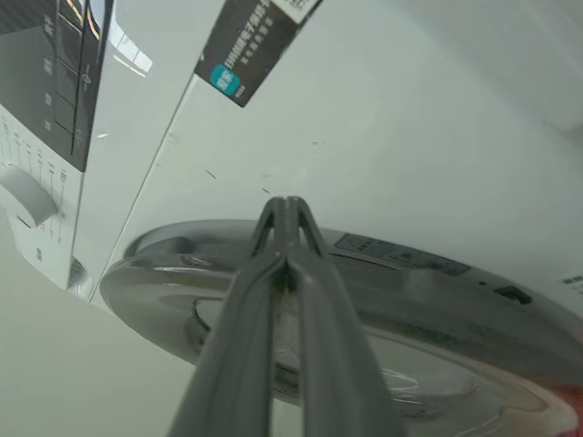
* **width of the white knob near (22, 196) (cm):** 5.5
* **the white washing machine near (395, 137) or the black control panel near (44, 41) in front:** white washing machine
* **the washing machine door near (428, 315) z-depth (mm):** 178
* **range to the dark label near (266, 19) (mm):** 137
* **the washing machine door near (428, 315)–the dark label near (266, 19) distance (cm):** 16.5
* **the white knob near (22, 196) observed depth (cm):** 29.5
